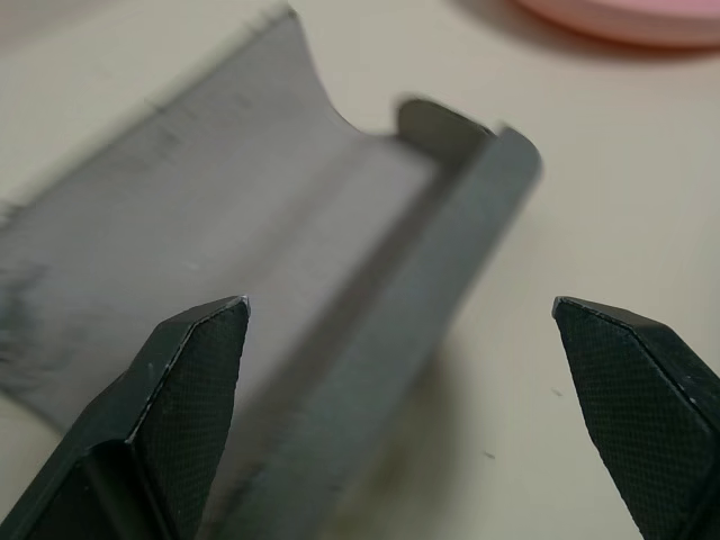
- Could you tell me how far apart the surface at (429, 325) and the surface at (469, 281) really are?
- 1.6cm
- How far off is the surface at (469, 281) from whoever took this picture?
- 11.0cm
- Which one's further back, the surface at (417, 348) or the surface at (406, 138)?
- the surface at (406, 138)
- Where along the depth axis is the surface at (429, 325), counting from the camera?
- 10.3cm
